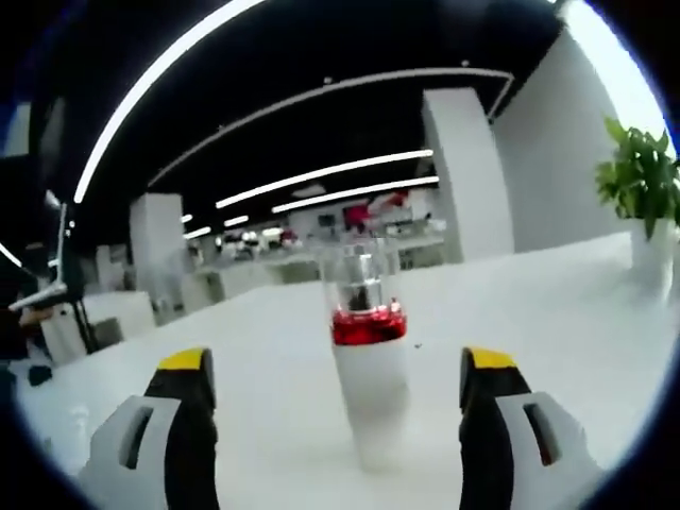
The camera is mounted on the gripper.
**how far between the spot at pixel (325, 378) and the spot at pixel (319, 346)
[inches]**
3.2 inches

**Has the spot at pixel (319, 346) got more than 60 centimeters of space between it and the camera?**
no

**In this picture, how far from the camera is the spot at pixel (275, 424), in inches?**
6.3 inches

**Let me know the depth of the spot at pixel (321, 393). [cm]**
21.0 centimeters

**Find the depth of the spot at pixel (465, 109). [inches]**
81.2 inches

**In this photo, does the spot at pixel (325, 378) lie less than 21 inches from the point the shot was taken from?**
yes

